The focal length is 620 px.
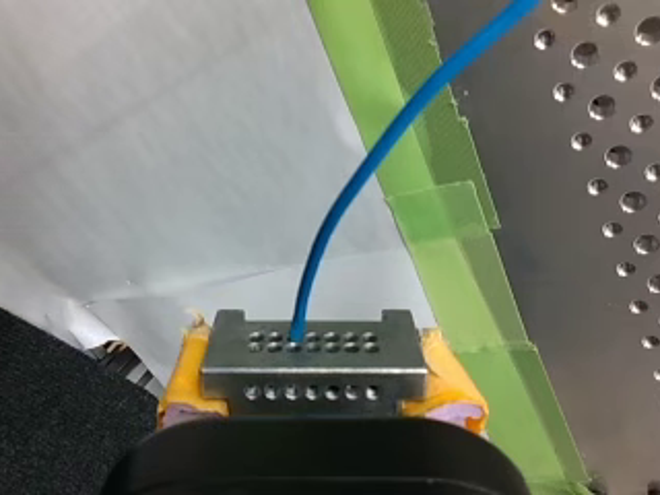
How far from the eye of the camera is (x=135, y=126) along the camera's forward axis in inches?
12.41

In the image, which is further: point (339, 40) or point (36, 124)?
point (36, 124)

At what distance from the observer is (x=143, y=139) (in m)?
0.32

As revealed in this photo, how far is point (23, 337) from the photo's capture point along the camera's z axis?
0.47m

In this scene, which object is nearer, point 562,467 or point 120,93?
point 120,93

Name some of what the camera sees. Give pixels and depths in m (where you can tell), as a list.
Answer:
- blue cable [378,155]
- perforated table [654,207]: 0.239 m

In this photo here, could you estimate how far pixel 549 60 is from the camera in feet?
0.73

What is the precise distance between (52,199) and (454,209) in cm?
24.9

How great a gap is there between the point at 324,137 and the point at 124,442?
1.023 ft

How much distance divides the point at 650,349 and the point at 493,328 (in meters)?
0.07

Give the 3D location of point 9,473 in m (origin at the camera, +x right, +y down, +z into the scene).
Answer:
(-0.217, 0.153, 0.409)

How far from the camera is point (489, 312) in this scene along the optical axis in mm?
295

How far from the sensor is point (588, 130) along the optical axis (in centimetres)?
23.1

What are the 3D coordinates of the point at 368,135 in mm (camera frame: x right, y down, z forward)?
(16, -47, 263)

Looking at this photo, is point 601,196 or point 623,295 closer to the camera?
point 601,196

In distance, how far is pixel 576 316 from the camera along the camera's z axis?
28.0 cm

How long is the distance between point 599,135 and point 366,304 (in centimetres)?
13.8

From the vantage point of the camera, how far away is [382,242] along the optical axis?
11.53 inches
